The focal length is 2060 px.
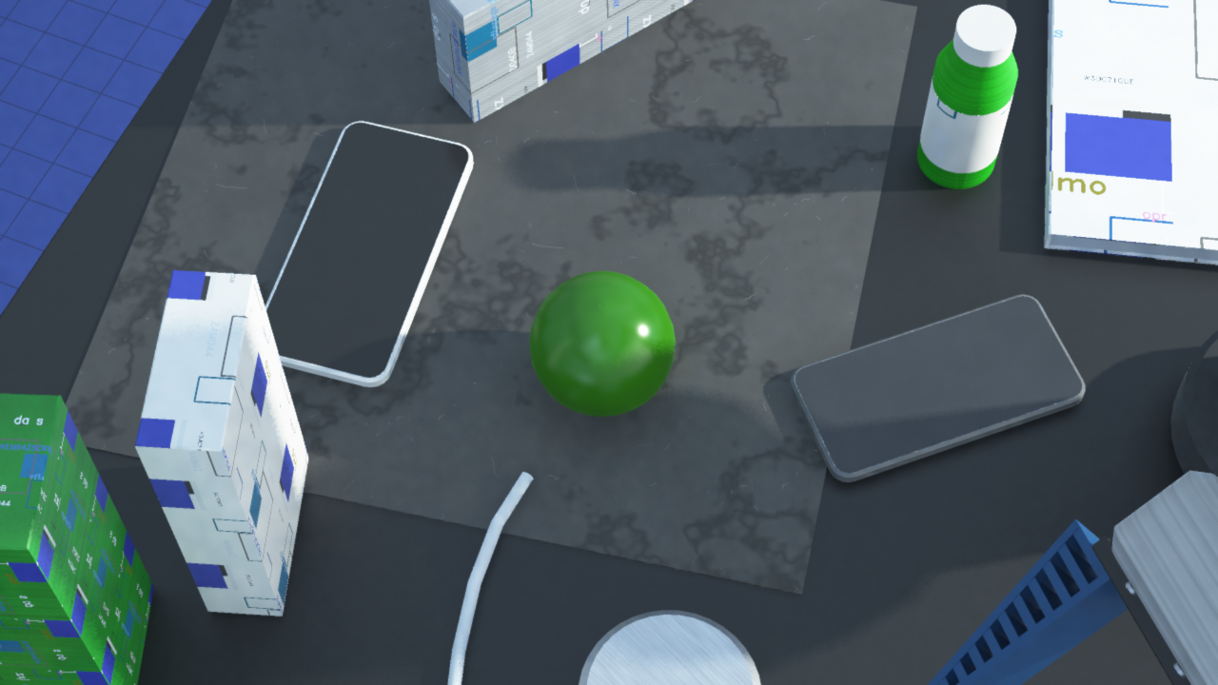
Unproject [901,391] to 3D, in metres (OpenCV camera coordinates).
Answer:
(0.150, 0.025, 1.054)

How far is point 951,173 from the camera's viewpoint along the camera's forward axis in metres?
1.118

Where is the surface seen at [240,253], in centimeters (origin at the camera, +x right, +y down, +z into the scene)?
(-19.9, -4.8, 111.0)

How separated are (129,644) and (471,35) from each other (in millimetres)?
362

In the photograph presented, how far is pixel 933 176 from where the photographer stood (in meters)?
1.128

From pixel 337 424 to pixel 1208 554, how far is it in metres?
0.540

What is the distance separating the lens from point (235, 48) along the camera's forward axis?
46.51 inches

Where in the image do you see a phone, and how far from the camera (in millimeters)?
(365,252), 1100 millimeters

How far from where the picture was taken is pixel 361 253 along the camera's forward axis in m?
1.100

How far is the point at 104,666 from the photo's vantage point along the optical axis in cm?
92.6

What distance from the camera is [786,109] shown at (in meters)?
1.156

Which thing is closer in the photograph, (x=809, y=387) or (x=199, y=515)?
(x=199, y=515)

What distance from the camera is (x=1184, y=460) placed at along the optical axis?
103.1 cm

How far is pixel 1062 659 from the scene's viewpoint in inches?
38.96

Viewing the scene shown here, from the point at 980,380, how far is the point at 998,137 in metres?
0.137

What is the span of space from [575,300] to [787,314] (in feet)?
0.444

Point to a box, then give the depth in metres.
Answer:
(225,441), 0.857 metres

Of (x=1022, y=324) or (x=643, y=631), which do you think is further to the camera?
(x=1022, y=324)

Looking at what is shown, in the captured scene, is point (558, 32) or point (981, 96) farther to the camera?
point (558, 32)
